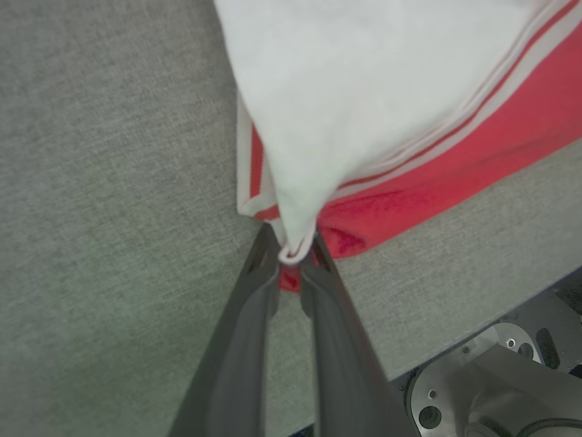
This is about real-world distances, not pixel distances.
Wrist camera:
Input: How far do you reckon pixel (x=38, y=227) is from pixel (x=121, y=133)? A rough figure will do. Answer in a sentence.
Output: Measured point to point, pixel (x=38, y=227) and pixel (x=121, y=133) are 0.04 metres apart.
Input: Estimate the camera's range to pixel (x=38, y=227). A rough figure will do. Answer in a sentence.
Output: The z-distance from the camera to pixel (x=38, y=227) is 0.09 metres.
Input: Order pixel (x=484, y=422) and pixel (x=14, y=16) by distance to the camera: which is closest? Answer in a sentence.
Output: Of pixel (x=484, y=422) and pixel (x=14, y=16), nearest the camera position is pixel (x=14, y=16).
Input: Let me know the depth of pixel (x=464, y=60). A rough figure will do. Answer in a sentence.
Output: Seen from the camera, pixel (x=464, y=60) lies at a depth of 0.10 metres.
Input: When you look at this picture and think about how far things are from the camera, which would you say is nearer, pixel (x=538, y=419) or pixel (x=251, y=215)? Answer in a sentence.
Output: Of the two, pixel (x=538, y=419) and pixel (x=251, y=215), the one nearest the camera is pixel (x=251, y=215).
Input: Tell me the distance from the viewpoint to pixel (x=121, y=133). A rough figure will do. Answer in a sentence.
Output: The estimated depth of pixel (x=121, y=133) from the camera is 0.09 metres.
